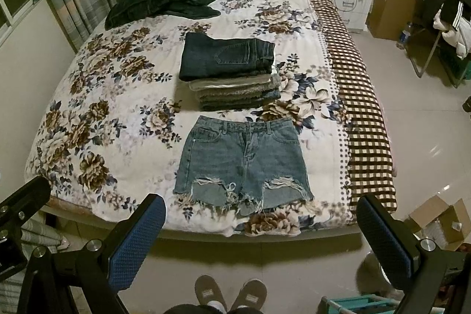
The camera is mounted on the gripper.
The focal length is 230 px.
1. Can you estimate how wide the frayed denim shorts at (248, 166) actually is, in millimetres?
Approx. 433 millimetres.
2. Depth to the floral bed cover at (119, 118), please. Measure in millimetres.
Approx. 850 millimetres.
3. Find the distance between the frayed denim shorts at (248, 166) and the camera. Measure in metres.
Approx. 0.745 metres.
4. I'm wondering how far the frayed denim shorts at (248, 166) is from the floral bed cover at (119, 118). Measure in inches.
Approx. 23.8 inches.
